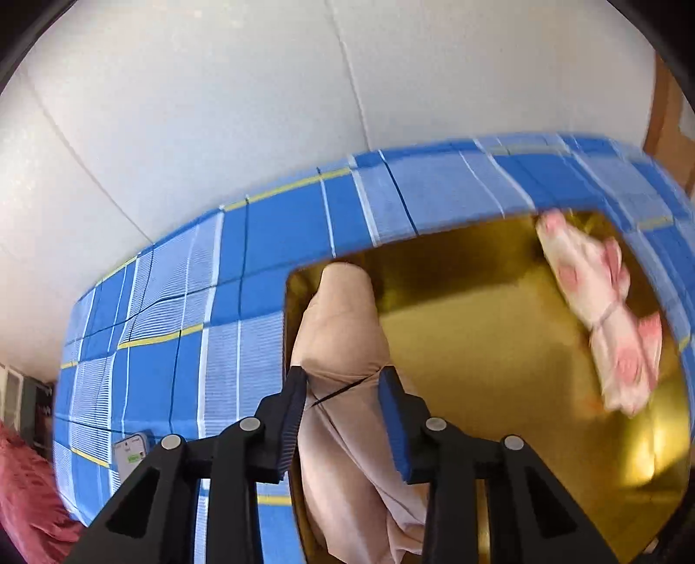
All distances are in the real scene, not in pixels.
The distance from the point at (445,257) to the point at (443,365) is 85 mm.
The camera sees the point at (347,492) at a depth of 96 mm.
From where the picture was taken, the point at (435,400) is about 182 mm away.
Between the point at (529,403) and the point at (224,160), the object deeper in the scene is the point at (224,160).
From where the picture was taken, the point at (445,257) is about 199 mm away.
When the point at (254,139) and the point at (443,365) are compared by camera distance, the farther is the point at (254,139).
